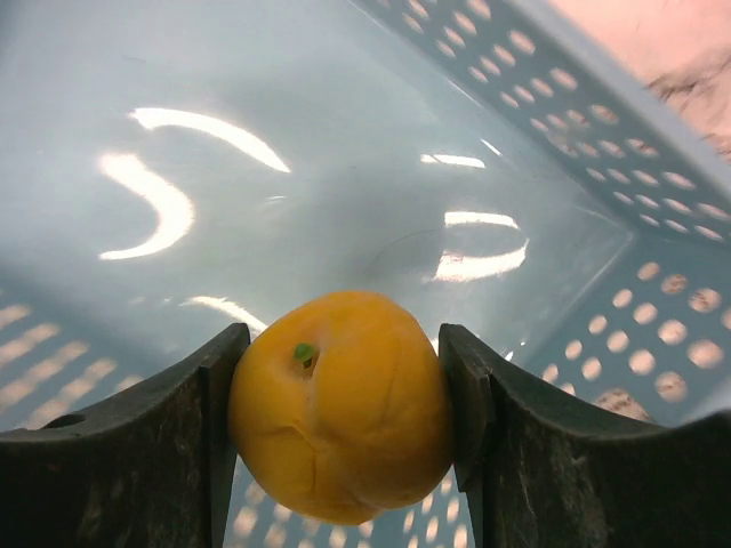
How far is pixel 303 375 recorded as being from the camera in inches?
4.11

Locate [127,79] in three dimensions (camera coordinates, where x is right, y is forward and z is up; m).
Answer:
(-0.100, 0.185, 0.082)

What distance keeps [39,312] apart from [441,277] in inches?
7.46

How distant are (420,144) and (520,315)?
92 millimetres

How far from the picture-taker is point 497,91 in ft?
0.547

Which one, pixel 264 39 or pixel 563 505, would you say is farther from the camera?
pixel 264 39

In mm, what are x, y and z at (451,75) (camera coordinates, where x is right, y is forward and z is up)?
(34, 180, 81)

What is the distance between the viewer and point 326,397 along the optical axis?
0.098 m

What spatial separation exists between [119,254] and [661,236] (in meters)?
0.236

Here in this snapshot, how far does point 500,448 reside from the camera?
8.6 cm

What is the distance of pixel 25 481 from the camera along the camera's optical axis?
0.160ft

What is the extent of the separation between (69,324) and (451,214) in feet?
0.617

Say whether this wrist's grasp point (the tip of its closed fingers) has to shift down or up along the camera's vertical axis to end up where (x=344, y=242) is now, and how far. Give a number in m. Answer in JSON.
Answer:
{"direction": "up", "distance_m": 0.033}

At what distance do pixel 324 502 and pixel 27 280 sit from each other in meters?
0.194

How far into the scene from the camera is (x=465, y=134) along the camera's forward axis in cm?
18.8

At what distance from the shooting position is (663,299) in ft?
0.545

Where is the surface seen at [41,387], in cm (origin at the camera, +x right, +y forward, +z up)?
(-13.4, 18.2, -4.6)

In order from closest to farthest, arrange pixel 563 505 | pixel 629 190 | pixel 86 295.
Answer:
pixel 563 505 < pixel 629 190 < pixel 86 295

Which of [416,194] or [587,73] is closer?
[587,73]

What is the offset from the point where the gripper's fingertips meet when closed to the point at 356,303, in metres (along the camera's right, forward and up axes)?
(0.004, -0.032, 0.011)

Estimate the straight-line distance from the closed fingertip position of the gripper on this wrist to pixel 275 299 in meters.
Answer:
0.074

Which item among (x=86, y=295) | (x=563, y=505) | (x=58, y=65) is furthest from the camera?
(x=86, y=295)

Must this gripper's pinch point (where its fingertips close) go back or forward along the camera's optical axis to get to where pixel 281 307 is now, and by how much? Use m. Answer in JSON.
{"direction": "forward", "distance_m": 0.066}

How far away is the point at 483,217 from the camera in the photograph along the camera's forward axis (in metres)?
0.199

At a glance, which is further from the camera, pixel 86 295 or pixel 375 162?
pixel 86 295

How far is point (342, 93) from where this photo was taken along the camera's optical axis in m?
0.184

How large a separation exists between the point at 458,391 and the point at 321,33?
0.482 ft
